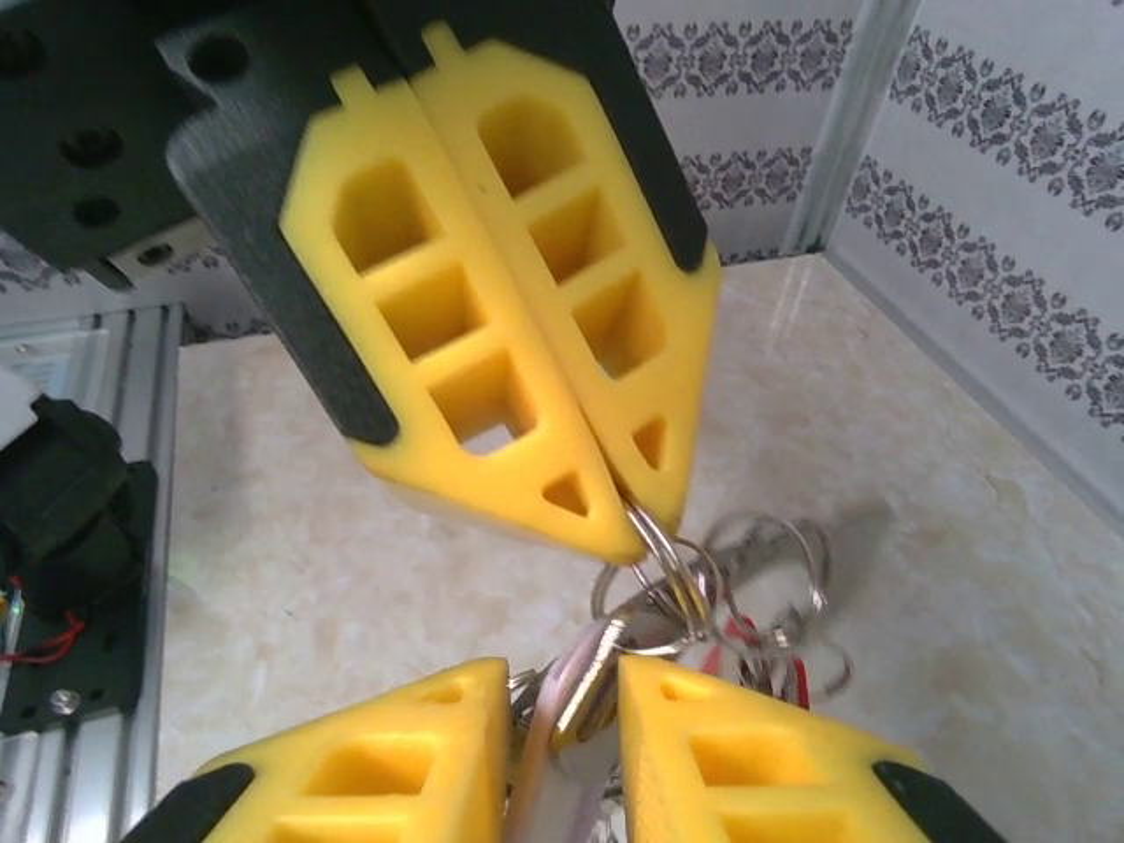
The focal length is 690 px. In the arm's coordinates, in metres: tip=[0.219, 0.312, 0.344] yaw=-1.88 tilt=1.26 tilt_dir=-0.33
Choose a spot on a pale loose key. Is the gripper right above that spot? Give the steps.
Pale loose key: pixel (564, 703)
Spot straight below the gripper: (567, 689)
Offset right in the image ≈ 0.000 m
Offset up in the image ≈ -0.003 m
Image right, in the arm's axes = (cos(yaw), sin(yaw)) = (cos(-1.88), sin(-1.88)) = (-0.304, -0.953)
Image up, in the arm's axes = (-sin(yaw), cos(yaw)) = (0.953, -0.304)
Move = offset right × image right + offset up × image up = 0.000 × (-0.304, -0.953) + (-0.003) × (0.953, -0.304) = (-0.003, 0.001) m
Target = tip + move = (0.219, 0.312) + (-0.003, 0.001) = (0.216, 0.313) m
Length of the move = √((-0.003)² + 0.001²) = 0.003 m
Lined up (within 0.02 m)? 0.003 < 0.02, so yes
